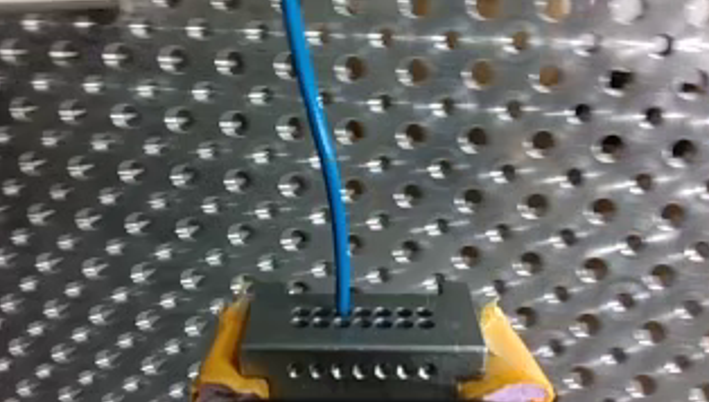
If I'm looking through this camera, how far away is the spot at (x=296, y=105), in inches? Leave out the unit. 8.8
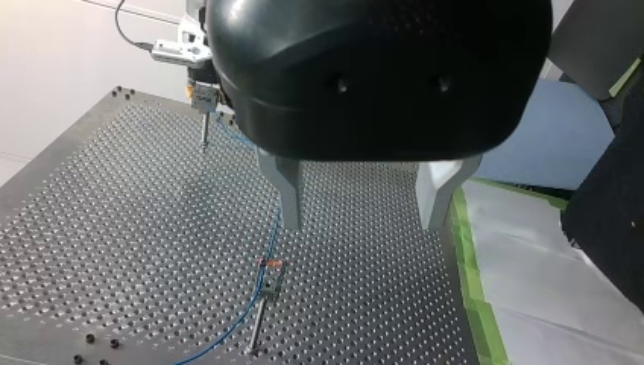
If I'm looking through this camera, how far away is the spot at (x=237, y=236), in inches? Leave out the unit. 31.0
